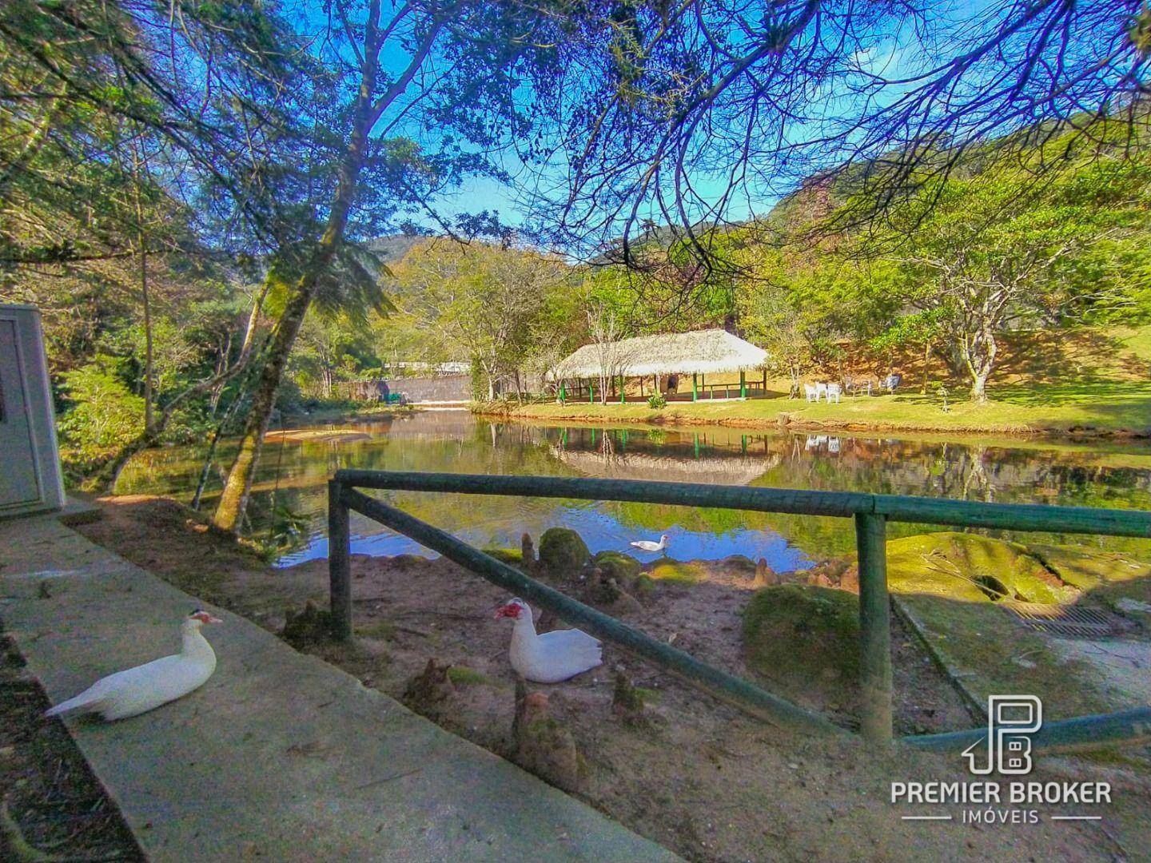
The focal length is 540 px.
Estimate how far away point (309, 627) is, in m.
2.639
